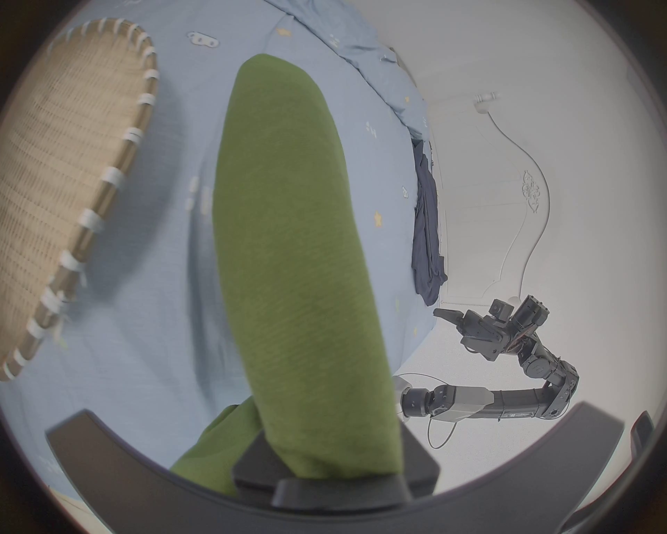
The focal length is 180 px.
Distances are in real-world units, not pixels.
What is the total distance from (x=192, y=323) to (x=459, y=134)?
1.442m

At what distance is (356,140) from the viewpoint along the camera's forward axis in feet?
1.101

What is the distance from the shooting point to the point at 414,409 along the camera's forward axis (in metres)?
0.380

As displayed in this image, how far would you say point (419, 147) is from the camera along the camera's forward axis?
0.635m

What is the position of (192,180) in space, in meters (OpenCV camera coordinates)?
(-0.132, -0.082, 0.133)

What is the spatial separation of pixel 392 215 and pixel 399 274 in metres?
0.160

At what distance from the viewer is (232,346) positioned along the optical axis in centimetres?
16.6

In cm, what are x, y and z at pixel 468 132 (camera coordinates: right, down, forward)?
(83.1, -82.6, 77.4)

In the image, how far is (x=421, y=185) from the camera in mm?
659

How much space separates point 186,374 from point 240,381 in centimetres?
6.1

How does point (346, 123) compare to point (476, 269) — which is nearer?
point (346, 123)

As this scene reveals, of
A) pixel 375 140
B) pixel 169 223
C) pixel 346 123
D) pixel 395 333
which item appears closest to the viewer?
pixel 169 223

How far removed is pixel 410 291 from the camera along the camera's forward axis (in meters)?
0.552

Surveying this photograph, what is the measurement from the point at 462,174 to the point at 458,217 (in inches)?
10.57

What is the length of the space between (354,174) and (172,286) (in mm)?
340

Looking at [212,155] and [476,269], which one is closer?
[212,155]

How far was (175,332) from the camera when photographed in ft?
0.408

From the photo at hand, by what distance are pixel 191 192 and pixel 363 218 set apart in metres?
0.289

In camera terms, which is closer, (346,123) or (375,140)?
(346,123)

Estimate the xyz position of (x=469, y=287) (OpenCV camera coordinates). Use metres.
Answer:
(0.748, 0.109, 0.834)

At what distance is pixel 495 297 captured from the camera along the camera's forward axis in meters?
0.730

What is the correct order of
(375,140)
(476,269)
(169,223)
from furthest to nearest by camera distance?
(476,269) > (375,140) > (169,223)

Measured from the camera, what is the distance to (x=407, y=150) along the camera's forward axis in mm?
584
